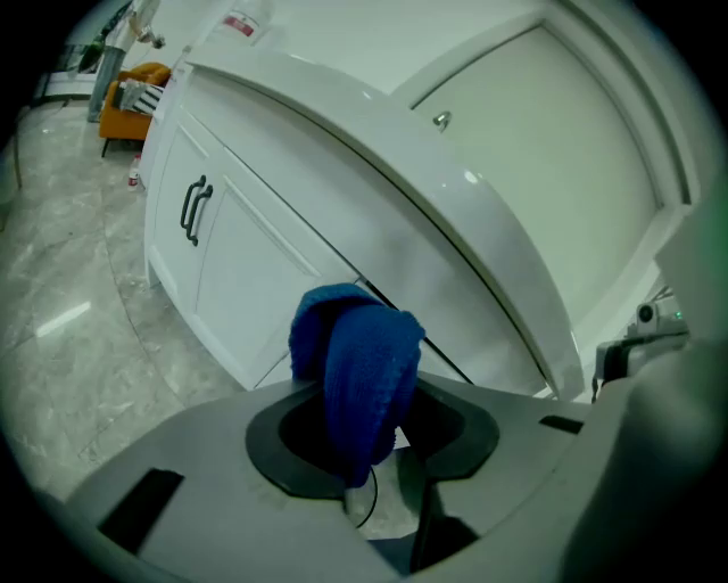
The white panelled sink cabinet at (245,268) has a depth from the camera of 9 in.
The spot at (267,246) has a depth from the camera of 8 in.
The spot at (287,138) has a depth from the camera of 6 in.
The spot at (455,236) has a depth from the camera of 5 in.
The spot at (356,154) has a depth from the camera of 6 in.
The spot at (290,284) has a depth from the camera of 9 in.
